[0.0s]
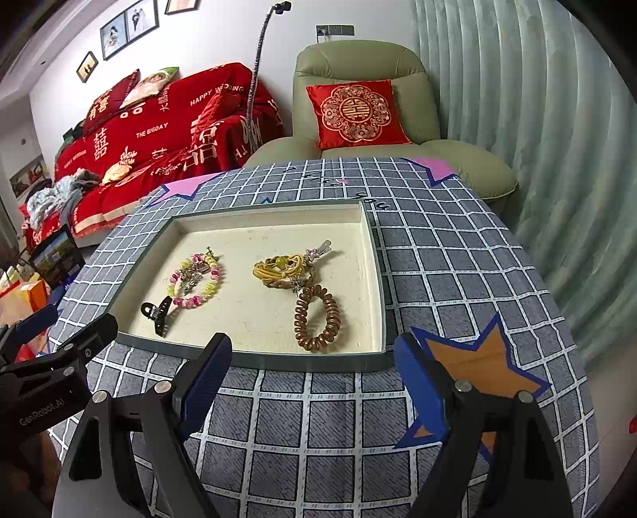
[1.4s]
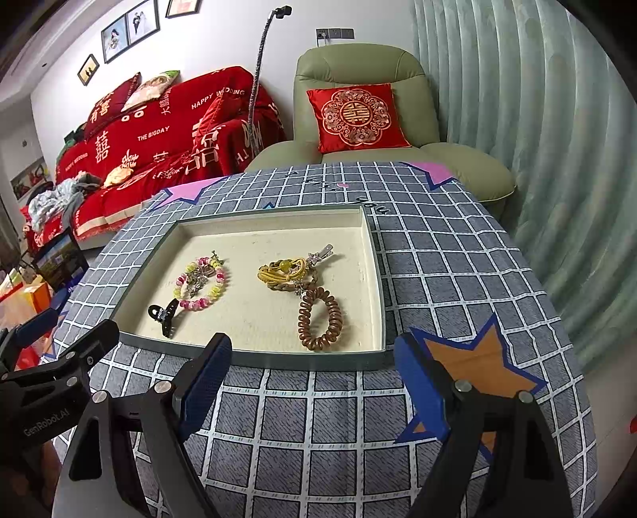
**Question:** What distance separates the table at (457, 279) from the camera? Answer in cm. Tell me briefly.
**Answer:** The depth is 24.9 centimetres.

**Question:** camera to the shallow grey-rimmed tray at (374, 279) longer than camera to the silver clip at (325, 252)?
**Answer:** no

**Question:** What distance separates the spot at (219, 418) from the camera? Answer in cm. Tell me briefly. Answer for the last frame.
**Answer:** Estimated at 16.6 centimetres.

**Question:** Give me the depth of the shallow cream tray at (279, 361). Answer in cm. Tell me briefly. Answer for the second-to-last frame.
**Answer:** Close to 17.1 centimetres.

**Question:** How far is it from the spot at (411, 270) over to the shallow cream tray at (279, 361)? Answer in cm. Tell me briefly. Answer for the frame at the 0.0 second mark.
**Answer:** Best guess: 17.0 centimetres.

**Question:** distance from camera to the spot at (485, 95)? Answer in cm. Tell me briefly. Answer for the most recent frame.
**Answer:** Roughly 63.0 centimetres.

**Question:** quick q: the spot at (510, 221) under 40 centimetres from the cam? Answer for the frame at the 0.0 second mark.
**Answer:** no

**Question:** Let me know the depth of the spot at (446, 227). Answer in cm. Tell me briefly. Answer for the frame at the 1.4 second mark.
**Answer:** Roughly 32.3 centimetres.

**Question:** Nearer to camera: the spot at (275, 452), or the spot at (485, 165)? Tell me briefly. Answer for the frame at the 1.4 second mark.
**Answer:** The closer one is the spot at (275, 452).

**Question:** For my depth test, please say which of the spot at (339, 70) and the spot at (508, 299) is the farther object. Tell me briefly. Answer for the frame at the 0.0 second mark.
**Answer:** The spot at (339, 70) is more distant.

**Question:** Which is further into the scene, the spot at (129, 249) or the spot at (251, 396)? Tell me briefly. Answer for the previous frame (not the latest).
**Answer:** The more distant is the spot at (129, 249).

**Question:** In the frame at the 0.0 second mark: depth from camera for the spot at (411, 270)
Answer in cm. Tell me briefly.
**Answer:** Around 25.2 centimetres.

